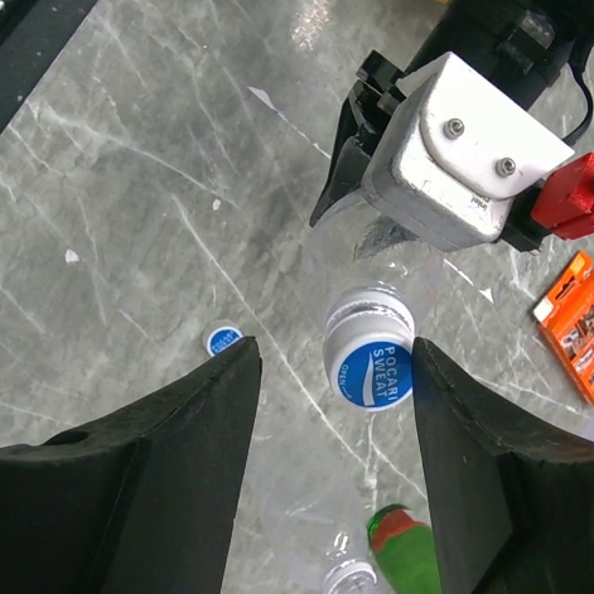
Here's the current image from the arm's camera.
<question>With the camera's leftward direction counted as positive, is the sideways correction the gripper needs to line up with the green bottle at 401,542 negative or positive?
(a) negative
(b) positive</question>
<answer>(a) negative</answer>
<question>With fake shallow focus locked on the nearest part of the scene, which of the cap at 371,326 or the green bottle at 401,542 would look crisper?
(a) the green bottle
(b) the cap</question>
<answer>(b) the cap</answer>
<question>Seen from the wrist camera, if the gripper carried a box over to the green bottle at 401,542, which way would the gripper move, right or left?
(a) right
(b) left</question>
<answer>(a) right</answer>
<question>Would the cap at 371,326 take up more of the picture if it were relocated to the green bottle at 401,542's position?
(a) no
(b) yes</question>
<answer>(a) no</answer>
